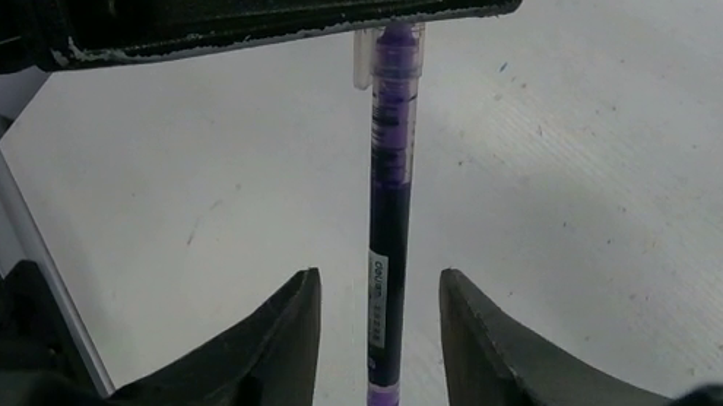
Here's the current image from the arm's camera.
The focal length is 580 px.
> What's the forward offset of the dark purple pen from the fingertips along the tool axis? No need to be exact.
1cm.
